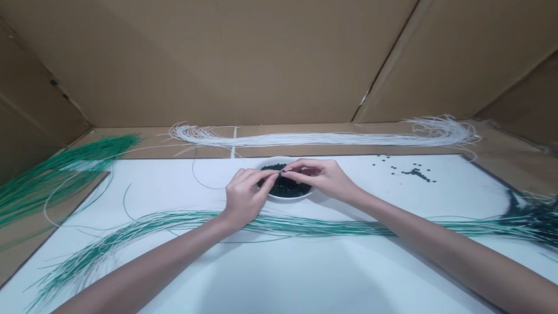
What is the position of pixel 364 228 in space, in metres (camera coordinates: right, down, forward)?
(0.121, 0.139, 0.301)

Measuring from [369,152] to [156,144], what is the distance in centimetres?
52.8

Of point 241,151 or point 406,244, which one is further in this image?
point 241,151

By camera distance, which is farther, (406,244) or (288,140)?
(288,140)

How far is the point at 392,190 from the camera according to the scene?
14.76 inches

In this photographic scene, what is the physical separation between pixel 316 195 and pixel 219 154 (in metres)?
0.239

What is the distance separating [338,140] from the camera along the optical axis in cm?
48.5

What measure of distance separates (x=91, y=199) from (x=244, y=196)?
12.03 inches

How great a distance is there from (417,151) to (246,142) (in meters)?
0.400

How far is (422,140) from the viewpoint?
50.0 cm

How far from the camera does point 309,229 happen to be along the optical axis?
294 millimetres

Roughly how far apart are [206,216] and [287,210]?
0.136 m

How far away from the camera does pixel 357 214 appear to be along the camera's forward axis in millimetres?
329

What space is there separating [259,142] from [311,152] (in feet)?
0.433

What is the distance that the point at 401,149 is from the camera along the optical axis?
48.1 cm

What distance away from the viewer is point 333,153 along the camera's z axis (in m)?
0.454

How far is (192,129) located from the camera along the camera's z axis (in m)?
0.476

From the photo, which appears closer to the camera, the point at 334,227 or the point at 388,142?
the point at 334,227

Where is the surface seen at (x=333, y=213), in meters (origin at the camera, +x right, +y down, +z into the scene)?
(0.085, 0.121, 0.324)

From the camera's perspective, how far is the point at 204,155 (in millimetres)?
404

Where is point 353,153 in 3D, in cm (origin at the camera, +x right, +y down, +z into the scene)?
(17.0, -1.3, 45.5)
